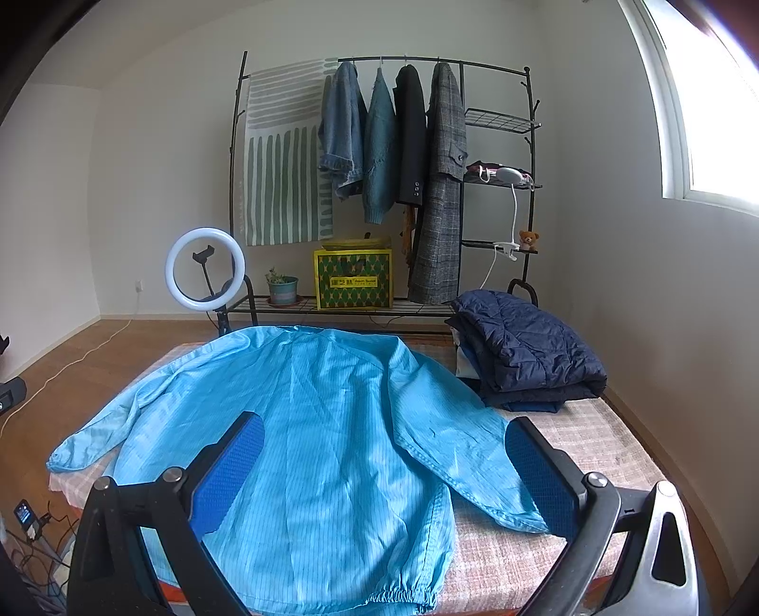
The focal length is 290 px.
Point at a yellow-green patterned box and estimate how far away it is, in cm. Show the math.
Location: (351, 279)
Edge pixels: (316, 280), (391, 278)
Size in pixels = sqrt((391 - 316)^2 + (280 - 278)^2) = 75 px
Real size ≈ 33.0 cm
Depth = focal length * real size / size in pixels = 290 * 33.0 / 75 = 127.6 cm
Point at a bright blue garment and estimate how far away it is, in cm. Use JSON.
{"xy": [338, 520], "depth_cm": 30.0}
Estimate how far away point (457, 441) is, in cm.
43.6
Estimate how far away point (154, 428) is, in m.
0.380
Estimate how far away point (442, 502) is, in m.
0.319
